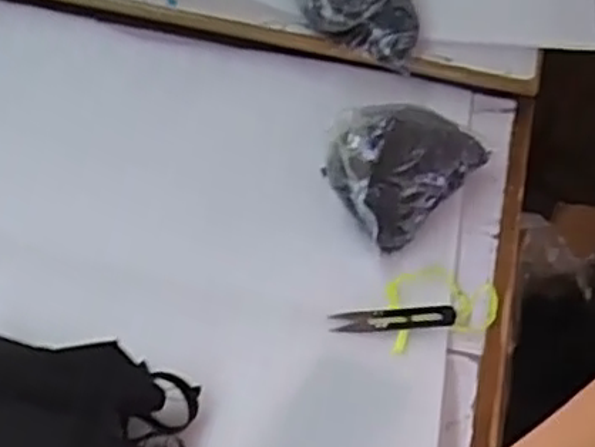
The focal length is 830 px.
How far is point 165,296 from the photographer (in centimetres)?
69.7

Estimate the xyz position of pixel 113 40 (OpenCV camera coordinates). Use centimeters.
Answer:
(-20.2, -20.0, 91.1)

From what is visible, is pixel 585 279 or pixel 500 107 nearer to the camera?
pixel 500 107

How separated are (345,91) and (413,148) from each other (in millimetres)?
185

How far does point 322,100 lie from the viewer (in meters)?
0.906

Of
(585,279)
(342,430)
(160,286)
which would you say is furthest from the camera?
(585,279)

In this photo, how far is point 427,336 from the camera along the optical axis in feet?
2.209

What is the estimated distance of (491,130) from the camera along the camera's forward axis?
0.841 m

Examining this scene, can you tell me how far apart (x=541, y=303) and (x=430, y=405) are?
49.4 cm

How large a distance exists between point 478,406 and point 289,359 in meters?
0.151

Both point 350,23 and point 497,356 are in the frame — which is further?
point 350,23

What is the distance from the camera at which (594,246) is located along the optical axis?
1.054m

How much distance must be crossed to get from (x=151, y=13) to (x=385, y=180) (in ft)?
1.145

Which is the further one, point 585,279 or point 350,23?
point 585,279

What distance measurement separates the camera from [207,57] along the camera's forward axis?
911 millimetres

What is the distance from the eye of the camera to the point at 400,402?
638 millimetres

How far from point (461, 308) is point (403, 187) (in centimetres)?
11.7

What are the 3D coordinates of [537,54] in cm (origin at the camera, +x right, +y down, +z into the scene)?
(24.8, -17.4, 84.4)

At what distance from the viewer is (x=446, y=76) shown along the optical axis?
0.868 meters

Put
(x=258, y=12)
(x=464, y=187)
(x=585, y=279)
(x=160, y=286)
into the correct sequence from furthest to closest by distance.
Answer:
(x=585, y=279), (x=258, y=12), (x=464, y=187), (x=160, y=286)

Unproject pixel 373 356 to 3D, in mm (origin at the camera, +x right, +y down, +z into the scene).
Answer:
(60, 105, 657)

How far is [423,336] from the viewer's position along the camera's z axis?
673 millimetres

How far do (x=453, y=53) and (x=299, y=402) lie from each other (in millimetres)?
415
